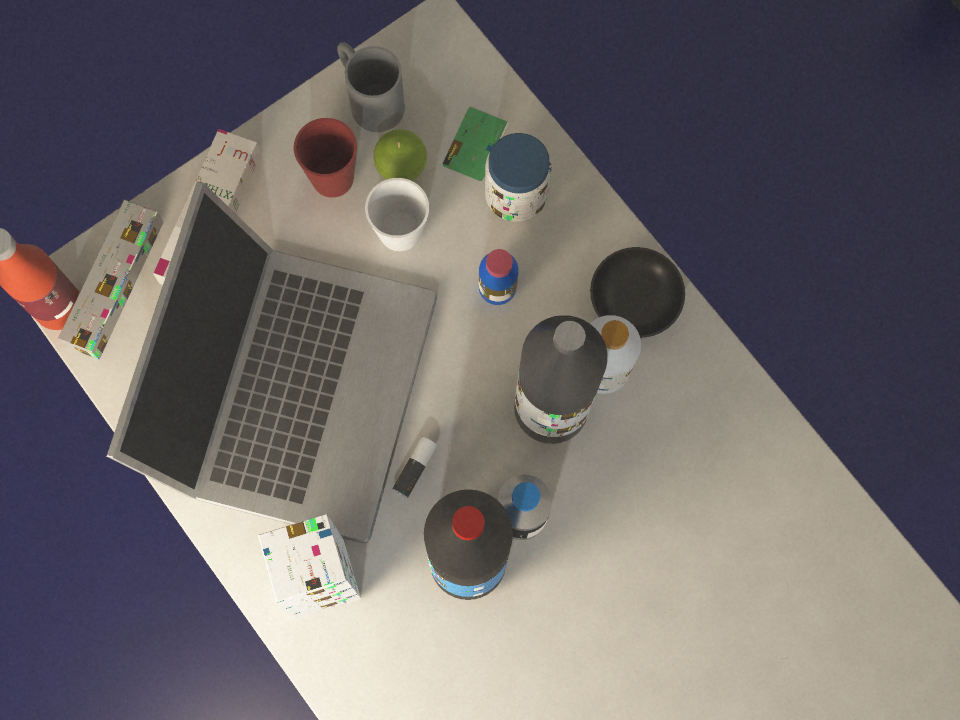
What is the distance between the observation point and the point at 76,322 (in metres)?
1.661

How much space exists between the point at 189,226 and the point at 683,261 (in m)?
1.358

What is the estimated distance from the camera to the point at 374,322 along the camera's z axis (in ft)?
5.547

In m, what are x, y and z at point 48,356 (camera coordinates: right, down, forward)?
(-0.797, -0.006, 2.635)

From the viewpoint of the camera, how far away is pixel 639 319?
1.703 metres

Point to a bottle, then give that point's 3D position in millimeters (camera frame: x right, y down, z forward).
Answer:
(559, 378), at (79, 18, 1422)

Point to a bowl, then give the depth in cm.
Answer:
(639, 289), 171.2 cm

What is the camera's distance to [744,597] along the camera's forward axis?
1624mm

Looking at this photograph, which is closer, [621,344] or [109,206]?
[621,344]

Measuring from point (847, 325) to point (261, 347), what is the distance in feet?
4.476

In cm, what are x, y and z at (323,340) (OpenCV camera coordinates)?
(-18.5, -2.3, 168.4)

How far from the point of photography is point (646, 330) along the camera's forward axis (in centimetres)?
168.8

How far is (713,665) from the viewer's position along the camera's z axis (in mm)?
1605

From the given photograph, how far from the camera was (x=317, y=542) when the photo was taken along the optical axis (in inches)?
56.37

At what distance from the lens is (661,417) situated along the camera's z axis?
1.677 m

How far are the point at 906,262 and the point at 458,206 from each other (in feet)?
4.157

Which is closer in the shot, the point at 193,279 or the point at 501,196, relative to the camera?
the point at 193,279

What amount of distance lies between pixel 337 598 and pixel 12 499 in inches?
48.42

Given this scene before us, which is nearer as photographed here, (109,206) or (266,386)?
(266,386)
